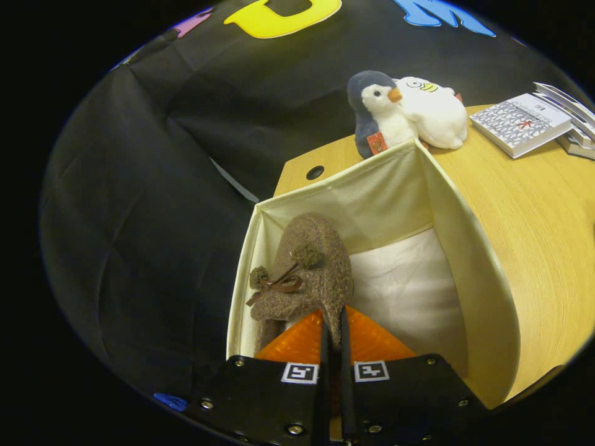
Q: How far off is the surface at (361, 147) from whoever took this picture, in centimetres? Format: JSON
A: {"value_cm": 32.6}
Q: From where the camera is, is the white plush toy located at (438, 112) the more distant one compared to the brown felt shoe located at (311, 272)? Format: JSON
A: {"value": true}
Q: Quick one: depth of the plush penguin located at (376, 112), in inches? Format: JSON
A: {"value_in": 10.9}
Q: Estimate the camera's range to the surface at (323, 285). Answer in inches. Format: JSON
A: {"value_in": 5.3}
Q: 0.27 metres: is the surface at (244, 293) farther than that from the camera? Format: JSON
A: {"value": false}
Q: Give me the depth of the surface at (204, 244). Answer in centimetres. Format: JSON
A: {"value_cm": 69.4}
